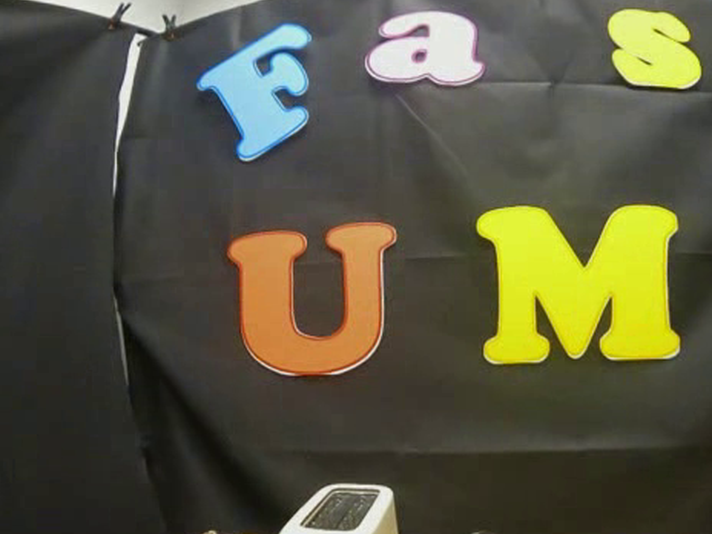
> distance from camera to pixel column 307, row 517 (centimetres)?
56.4
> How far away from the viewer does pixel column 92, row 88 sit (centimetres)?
93.7
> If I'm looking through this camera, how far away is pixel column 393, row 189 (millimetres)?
884
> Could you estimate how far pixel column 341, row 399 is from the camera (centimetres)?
81.6
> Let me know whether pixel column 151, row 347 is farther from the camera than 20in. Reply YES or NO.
YES
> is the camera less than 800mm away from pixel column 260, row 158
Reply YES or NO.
NO
